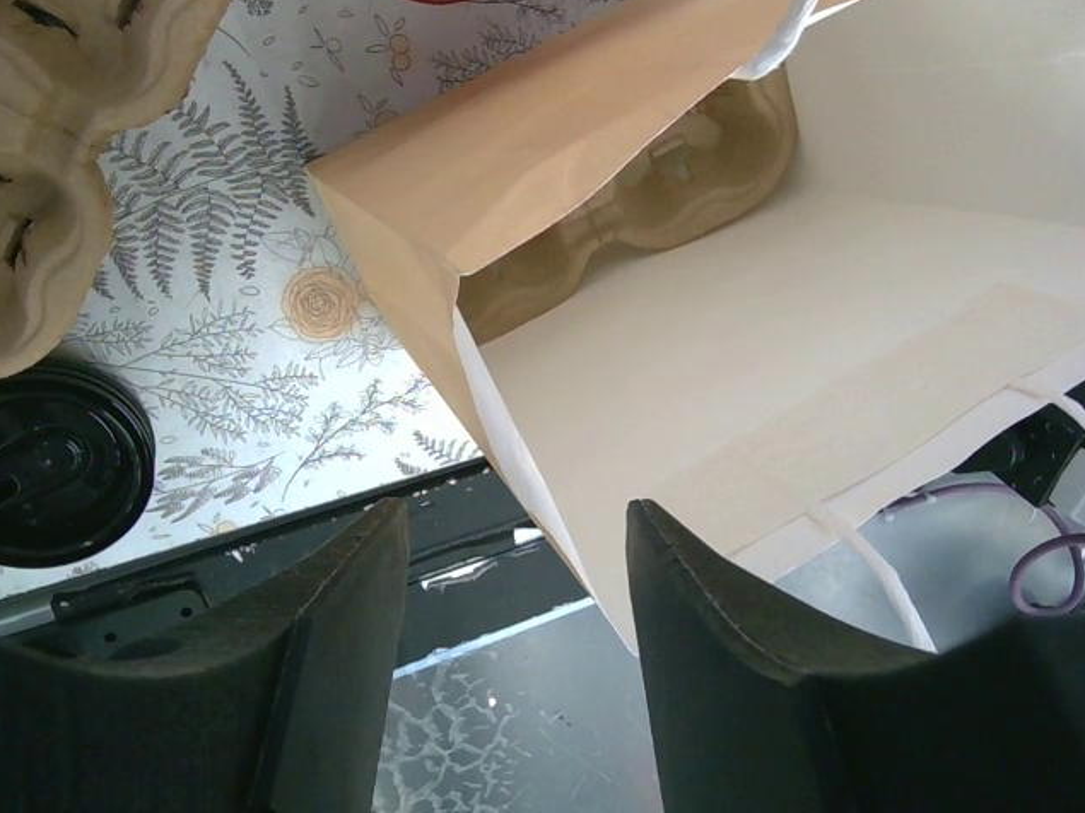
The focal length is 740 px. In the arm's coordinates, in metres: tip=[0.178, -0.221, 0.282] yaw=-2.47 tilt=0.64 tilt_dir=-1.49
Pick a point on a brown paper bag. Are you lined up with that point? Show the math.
Brown paper bag: pixel (766, 369)
Where the gripper would land if lowered vertically: (330, 278)
Gap right in the picture ≈ 0.122 m
Gap up in the picture ≈ -0.007 m
Picture right, in the arm's axes = (cos(yaw), sin(yaw)) = (cos(-2.47), sin(-2.47)) = (-0.783, -0.622)
Picture up, in the arm's axes = (-sin(yaw), cos(yaw)) = (0.622, -0.783)
Move = gap right × picture right + gap up × picture up = 0.122 × (-0.783, -0.622) + (-0.007) × (0.622, -0.783) = (-0.100, -0.070) m
Target = tip + move = (0.178, -0.221) + (-0.100, -0.070) = (0.078, -0.291) m
Length of the move = √((-0.100)² + (-0.070)²) = 0.122 m
Lined up (within 0.02 m)? 0.122 ≥ 0.02, so no
